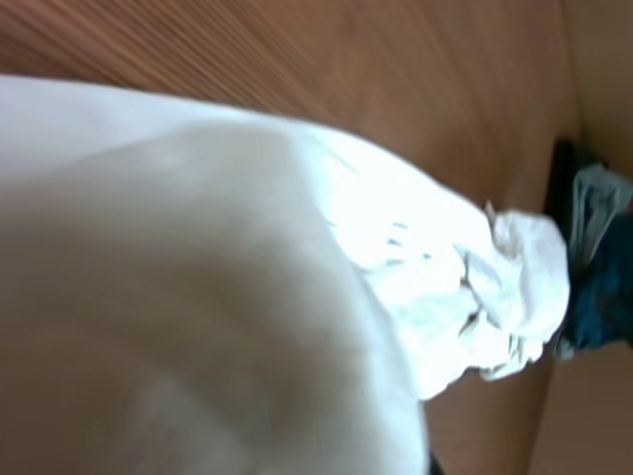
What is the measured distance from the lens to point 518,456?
2.632 feet

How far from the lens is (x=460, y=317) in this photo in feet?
1.18

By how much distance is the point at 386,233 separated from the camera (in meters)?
0.28

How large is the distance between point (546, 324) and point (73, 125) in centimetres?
39.7

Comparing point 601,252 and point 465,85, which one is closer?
point 465,85

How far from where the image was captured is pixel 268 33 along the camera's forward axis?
19.8 cm

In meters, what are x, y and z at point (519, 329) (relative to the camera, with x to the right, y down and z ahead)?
(0.179, 0.081, 0.408)

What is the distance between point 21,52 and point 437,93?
0.826 ft

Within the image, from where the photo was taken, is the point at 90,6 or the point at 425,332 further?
the point at 425,332

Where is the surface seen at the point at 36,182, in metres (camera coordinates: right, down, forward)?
(-0.081, -0.016, 0.147)

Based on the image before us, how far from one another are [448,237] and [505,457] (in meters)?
0.55

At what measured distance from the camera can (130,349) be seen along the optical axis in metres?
0.16

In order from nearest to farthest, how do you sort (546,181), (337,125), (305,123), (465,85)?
(305,123), (337,125), (465,85), (546,181)

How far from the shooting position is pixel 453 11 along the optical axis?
12.56 inches

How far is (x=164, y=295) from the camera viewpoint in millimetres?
170

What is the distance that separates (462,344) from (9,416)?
0.994ft

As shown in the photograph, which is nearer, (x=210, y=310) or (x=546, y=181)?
(x=210, y=310)

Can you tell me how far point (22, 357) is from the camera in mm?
146

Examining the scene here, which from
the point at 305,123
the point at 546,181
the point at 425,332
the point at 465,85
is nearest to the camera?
the point at 305,123

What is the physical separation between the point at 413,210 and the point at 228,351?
0.541 feet

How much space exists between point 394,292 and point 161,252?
6.31 inches

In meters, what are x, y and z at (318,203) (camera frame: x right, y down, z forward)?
(0.001, -0.016, 0.222)

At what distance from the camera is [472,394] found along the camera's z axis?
516mm
